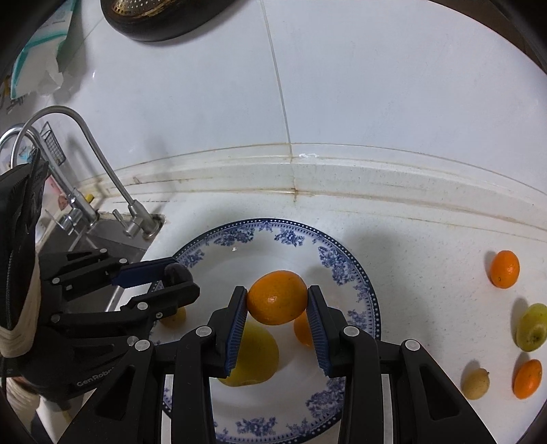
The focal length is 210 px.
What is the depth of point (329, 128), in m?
0.202
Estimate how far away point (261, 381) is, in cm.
11.2
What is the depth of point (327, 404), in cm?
10.6
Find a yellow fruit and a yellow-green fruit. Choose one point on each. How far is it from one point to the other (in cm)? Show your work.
Yellow fruit: at (278, 298), depth ≈ 10.5 cm
Yellow-green fruit: at (257, 363), depth ≈ 11.1 cm
Offset in the image plane ≈ 4.7 cm
Depth offset = 11.1 - 10.5 = 0.6 cm
Total distance = sqrt(offset in the image plane^2 + depth offset^2) = sqrt(4.7^2 + 0.6^2) = 4.7 cm
